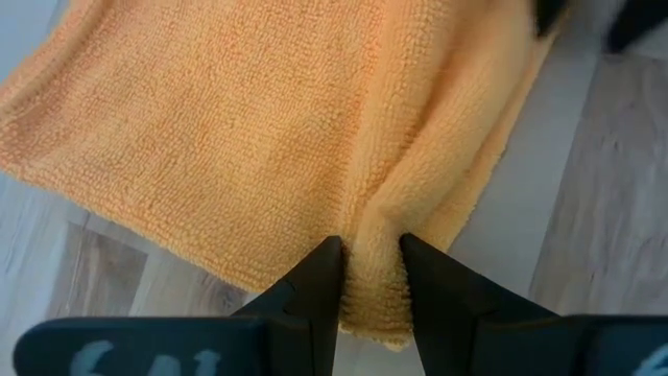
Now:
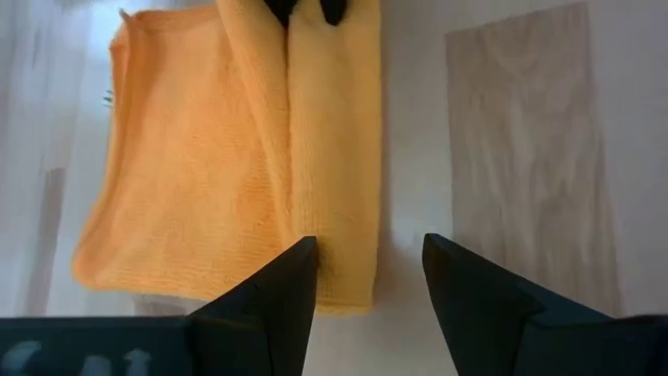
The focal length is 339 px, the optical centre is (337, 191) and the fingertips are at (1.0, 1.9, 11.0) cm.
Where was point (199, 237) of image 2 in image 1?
[212, 180]
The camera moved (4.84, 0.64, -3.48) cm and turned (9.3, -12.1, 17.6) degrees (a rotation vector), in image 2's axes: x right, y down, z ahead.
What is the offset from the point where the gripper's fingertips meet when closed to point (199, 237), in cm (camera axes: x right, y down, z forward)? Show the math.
Same point in image 1: (212, 180)
Lens distortion: small
With the camera's turn undone = (212, 180) rotated by (-9.3, 12.1, -17.6) degrees = (297, 260)
Disparity in x = 297 − 199 = 98 px
Pixels from centre = 297 − 337 = -40 px
Depth = (focal length × move right − pixels from centre × move ahead) / disparity = (339 × 4.84 − (-40) × (-3.48)) / 98 = (1640.76 − 139.2) / 98 = 1501.56 / 98 = 15.3 cm
Right of the camera = (x − centre x) × depth / focal length = (199 − 337) × 15.3 / 339 = -6.2 cm
Down from the camera = (y − centre y) × depth / focal length = (237 − 191) × 15.3 / 339 = 2.1 cm
From the fingertips = (right, down, depth) − fingertips = (-6.2, 2.1, 15.3) − (1.0, 1.9, 11.0) = (-7.2, 0.2, 4.3) cm
Would the fingertips close on that exact spot? no
